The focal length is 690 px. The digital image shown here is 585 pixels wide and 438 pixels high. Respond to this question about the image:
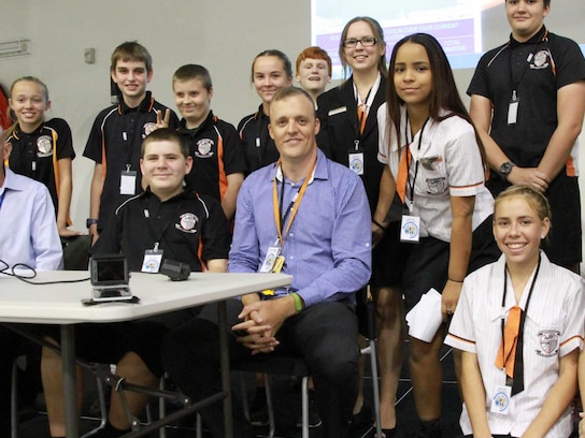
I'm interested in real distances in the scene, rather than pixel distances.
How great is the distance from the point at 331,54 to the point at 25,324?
3260 mm

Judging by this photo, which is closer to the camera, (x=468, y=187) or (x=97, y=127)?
(x=468, y=187)

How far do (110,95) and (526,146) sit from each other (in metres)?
4.11

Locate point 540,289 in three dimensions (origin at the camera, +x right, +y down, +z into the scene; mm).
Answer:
(630, 179, 1717)

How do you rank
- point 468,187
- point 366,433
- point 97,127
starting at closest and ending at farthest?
point 468,187
point 366,433
point 97,127

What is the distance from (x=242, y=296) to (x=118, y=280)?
2.37ft

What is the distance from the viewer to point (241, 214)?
2.29m

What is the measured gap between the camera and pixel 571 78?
223 cm

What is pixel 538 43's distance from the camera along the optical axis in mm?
2311

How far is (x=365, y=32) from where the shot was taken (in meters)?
2.62

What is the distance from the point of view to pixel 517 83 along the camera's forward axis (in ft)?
7.58

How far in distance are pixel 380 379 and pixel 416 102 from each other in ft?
4.03

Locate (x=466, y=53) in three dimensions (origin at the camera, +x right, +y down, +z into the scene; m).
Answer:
(1.12, -1.07, 4.36)

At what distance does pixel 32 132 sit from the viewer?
3.66 m

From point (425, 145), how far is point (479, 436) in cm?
93

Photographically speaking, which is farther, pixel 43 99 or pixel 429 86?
pixel 43 99

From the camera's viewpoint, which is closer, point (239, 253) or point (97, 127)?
point (239, 253)

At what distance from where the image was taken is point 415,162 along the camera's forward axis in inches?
87.1

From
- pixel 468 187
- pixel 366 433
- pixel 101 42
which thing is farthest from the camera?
pixel 101 42

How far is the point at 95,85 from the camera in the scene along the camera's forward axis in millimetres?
5689

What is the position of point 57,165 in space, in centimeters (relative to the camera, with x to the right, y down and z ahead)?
(-121, -28, 368)

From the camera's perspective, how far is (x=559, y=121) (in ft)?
7.34

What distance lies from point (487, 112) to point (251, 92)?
298 cm
